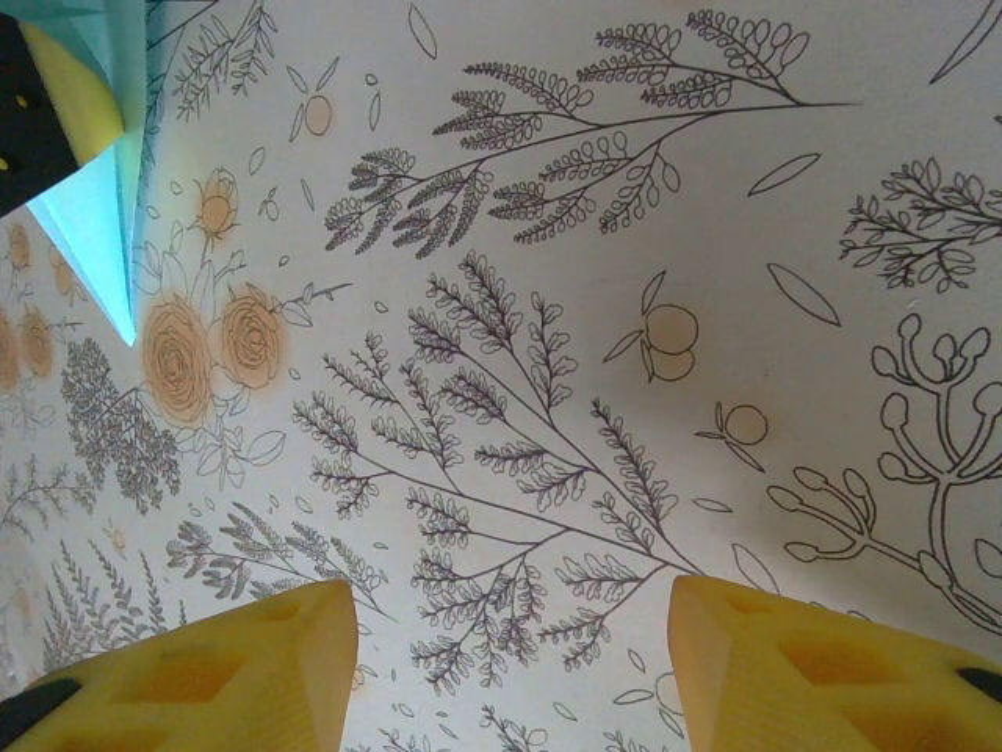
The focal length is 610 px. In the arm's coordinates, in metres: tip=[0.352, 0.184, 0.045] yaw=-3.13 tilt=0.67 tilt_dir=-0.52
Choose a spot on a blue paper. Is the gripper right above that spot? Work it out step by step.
Blue paper: pixel (85, 212)
Spot straight below the gripper: (603, 539)
Error right in the image ~ -0.166 m
Error up in the image ~ 0.077 m
Image right, in the arm's axes = (cos(yaw), sin(yaw)) = (cos(-3.13), sin(-3.13)) = (-1.000, -0.012)
Image up, in the arm's axes = (-sin(yaw), cos(yaw)) = (0.012, -1.000)
Move = error right * image right + error up * image up = -0.166 * (-1.000, -0.012) + 0.077 * (0.012, -1.000) = (0.167, -0.075) m
Goal = tip + move = (0.352, 0.184) + (0.167, -0.075) = (0.519, 0.109) m
Length of the move = sqrt(0.167**2 + (-0.075)**2) = 0.183 m
Lined up (within 0.02 m)? 0.183 >= 0.02, so no
